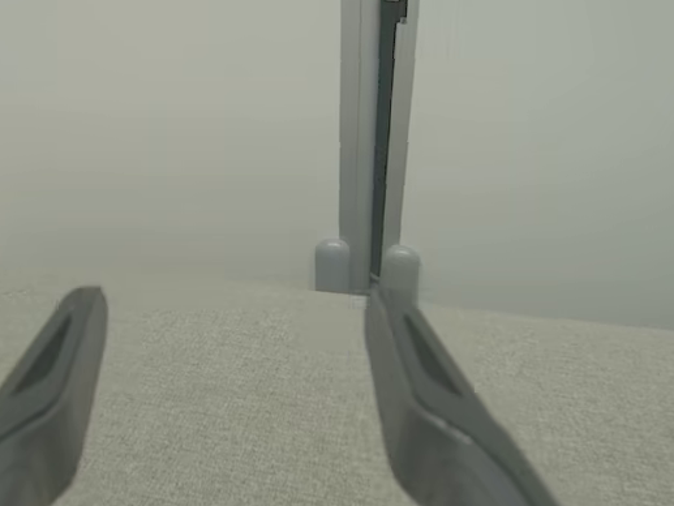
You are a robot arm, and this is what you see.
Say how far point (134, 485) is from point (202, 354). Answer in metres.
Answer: That's roughly 0.094 metres.
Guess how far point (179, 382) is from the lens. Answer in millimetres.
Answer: It's 307 millimetres away.
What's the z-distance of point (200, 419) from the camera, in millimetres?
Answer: Roughly 284 millimetres from the viewpoint.
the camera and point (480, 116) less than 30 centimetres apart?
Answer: No
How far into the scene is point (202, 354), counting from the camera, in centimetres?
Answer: That's 33.1 centimetres.
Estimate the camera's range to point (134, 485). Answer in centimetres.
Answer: Roughly 24.6 centimetres.
